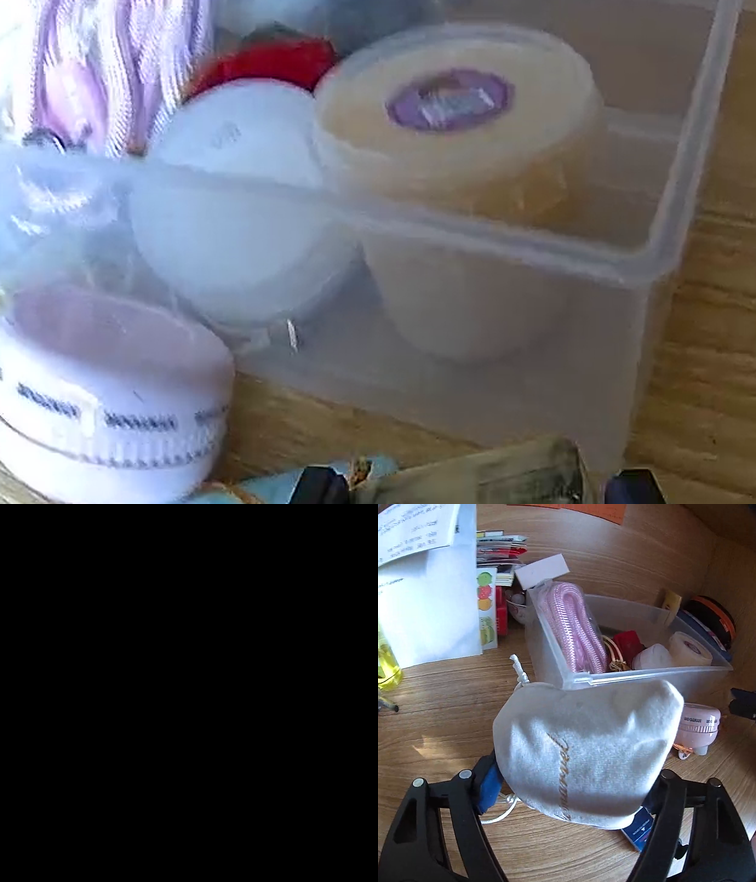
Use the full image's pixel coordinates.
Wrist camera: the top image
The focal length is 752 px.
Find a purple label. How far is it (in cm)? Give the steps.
Position in the image: (460, 110)
Edge pixels: (387, 116), (512, 86)
Span in pixels = sqrt((512 - 387)^2 + (116 - 86)^2) = 129 px
Real span ≈ 3.0 cm
Distance from the camera = focal length * real span / span in pixels = 752 * 3.0 / 129 = 17.5 cm
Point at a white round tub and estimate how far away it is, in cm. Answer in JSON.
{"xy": [243, 183], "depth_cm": 14.0}
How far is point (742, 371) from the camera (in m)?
0.19
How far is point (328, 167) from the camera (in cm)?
15.8
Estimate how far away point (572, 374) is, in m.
0.15
